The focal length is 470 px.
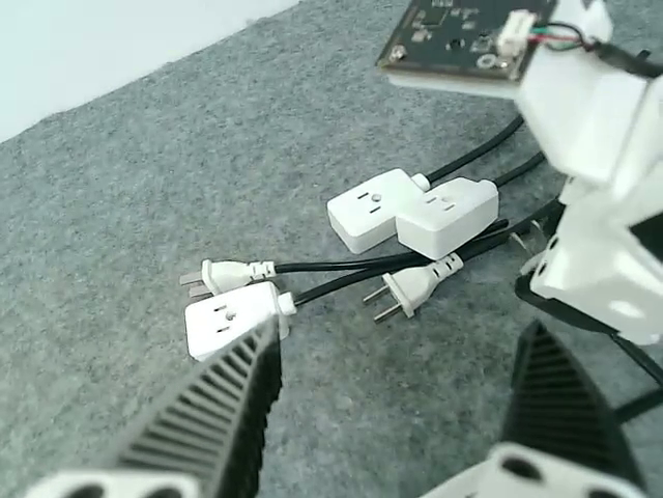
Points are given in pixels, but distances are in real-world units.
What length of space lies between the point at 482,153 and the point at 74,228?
264 millimetres

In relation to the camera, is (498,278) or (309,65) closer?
(498,278)

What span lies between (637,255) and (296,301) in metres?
0.15

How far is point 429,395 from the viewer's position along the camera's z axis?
0.21m

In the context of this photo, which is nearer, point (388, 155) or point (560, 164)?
point (560, 164)

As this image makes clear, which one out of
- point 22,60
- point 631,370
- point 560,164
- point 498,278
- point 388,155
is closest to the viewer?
point 560,164

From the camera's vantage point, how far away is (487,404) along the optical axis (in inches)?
8.07

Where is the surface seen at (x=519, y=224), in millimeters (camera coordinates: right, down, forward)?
(97, -13, 240)

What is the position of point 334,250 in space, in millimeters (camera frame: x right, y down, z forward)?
(2, 0, 261)

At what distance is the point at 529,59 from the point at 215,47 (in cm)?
32.5

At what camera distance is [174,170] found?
0.32 meters

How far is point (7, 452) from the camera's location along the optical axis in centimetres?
24.0

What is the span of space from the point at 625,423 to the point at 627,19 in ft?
0.85

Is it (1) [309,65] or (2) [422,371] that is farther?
(1) [309,65]

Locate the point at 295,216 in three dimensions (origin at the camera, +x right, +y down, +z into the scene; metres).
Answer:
(-0.020, -0.020, 0.278)

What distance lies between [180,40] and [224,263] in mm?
221

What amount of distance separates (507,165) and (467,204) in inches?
2.24

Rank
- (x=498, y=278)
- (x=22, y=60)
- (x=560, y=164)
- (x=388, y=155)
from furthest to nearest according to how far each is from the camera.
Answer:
(x=22, y=60) → (x=388, y=155) → (x=498, y=278) → (x=560, y=164)

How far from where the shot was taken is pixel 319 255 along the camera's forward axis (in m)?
0.26

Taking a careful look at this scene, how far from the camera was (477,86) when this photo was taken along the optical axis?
116mm

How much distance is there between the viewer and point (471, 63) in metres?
0.12

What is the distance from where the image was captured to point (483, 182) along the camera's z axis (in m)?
0.24

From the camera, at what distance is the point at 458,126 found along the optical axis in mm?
287
